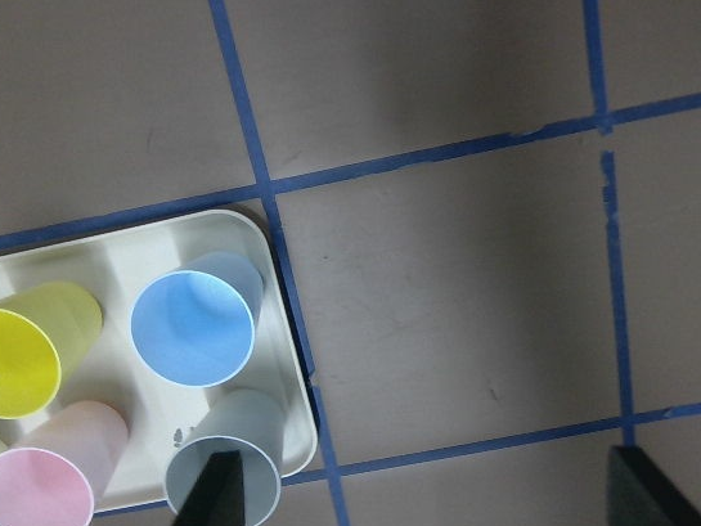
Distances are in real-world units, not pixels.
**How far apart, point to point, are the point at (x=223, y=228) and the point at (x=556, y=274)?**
About 246 millimeters.

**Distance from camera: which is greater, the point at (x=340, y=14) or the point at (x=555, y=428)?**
The point at (x=555, y=428).

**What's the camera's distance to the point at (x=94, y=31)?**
About 397 millimeters.

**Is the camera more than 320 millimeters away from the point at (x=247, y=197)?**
Yes.

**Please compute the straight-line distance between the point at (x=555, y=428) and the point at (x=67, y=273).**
About 393 millimeters.

